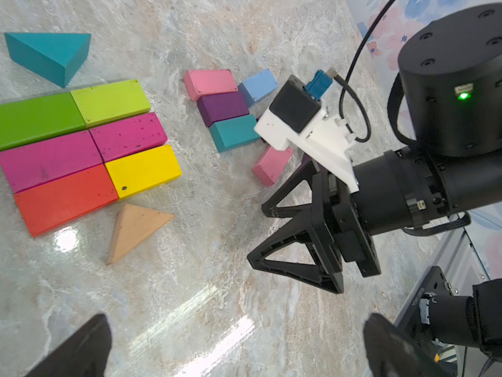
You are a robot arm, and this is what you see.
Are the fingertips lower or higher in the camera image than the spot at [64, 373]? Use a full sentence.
In the camera image, the fingertips appear higher than the spot at [64, 373].

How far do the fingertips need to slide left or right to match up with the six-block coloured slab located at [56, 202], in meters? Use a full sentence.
In the left-right direction, the six-block coloured slab located at [56, 202] is displaced from the claw by 0.130 meters to the left.

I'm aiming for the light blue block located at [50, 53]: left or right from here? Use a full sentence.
Relative to the gripper, the light blue block located at [50, 53] is on the left.

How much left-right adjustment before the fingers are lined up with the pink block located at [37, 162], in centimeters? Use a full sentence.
Relative to the jaws, the side-to-side position of the pink block located at [37, 162] is 14.4 centimeters to the left.

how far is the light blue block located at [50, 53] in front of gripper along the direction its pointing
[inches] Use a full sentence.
The remaining forward travel before the fingers are even with the light blue block located at [50, 53] is 6.2 inches.

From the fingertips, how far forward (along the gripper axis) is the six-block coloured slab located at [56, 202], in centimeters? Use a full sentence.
The six-block coloured slab located at [56, 202] lies ahead of the gripper tips, along the gripper axis, by 9.8 centimeters.

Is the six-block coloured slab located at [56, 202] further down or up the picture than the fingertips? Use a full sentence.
In the picture, the six-block coloured slab located at [56, 202] appears further up.

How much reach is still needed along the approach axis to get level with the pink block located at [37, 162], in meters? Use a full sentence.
Along where the gripper points, the separation between its tips and the pink block located at [37, 162] is 0.111 meters.

